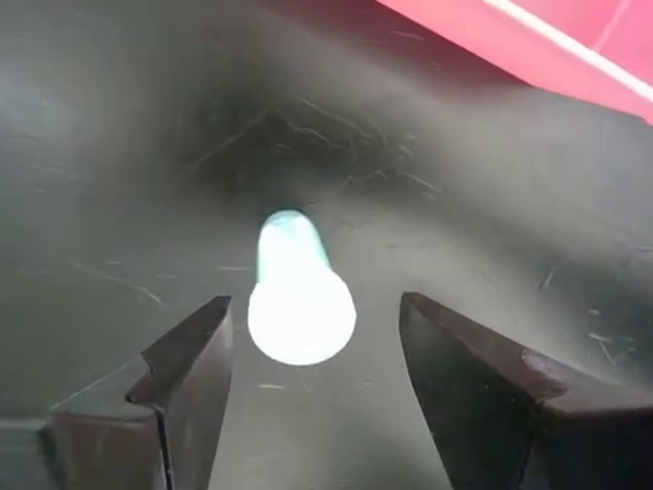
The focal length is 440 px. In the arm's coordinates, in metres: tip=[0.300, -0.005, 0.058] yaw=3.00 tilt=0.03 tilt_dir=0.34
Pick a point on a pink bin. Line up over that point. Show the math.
Pink bin: pixel (621, 53)
Going straight down, the gripper lands at: (326, 311)
Error right in the image ~ 0.102 m
Error up in the image ~ 0.062 m
Image right, in the arm's axes = (cos(yaw), sin(yaw)) = (cos(3.00), sin(3.00)) = (-0.990, 0.141)
Image up, in the arm's axes = (-sin(yaw), cos(yaw)) = (-0.141, -0.990)
Move = error right * image right + error up * image up = 0.102 * (-0.990, 0.141) + 0.062 * (-0.141, -0.990) = (-0.110, -0.047) m
New position = tip + move = (0.300, -0.005) + (-0.110, -0.047) = (0.190, -0.052) m
Distance to move = sqrt((-0.110)**2 + (-0.047)**2) = 0.120 m
Lined up before the move (within 0.02 m)? 0.120 >= 0.02, so no
